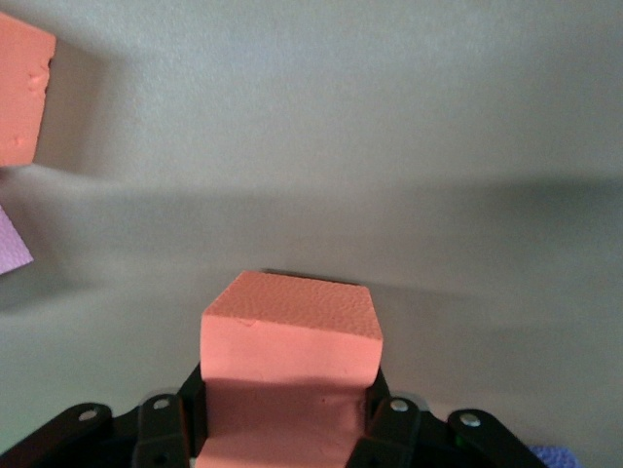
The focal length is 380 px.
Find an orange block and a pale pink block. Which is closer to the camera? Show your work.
Orange block: at (26, 48), depth ≈ 15.8 cm
Pale pink block: at (290, 345), depth ≈ 12.0 cm
Depths: 12.0 < 15.8
Closer to the camera: pale pink block
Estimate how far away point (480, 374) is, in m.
0.19
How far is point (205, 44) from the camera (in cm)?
16.3
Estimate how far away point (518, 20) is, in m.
0.15
